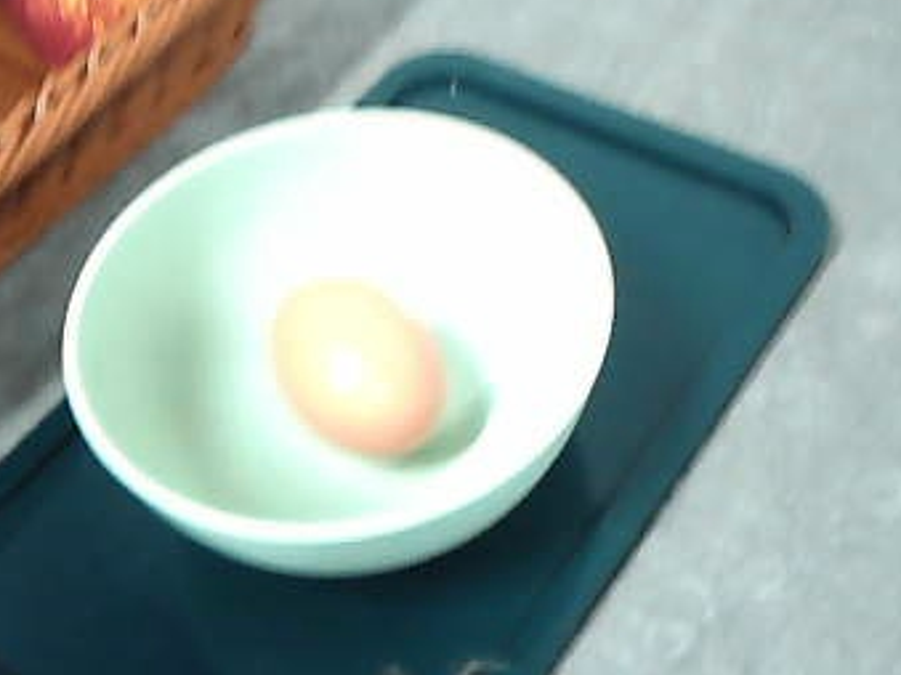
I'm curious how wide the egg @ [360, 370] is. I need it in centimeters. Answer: 5.5 centimeters
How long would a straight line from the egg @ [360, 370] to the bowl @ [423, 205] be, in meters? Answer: 0.059 meters
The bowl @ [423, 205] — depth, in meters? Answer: 0.340 meters
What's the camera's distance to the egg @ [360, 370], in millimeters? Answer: 309 millimeters
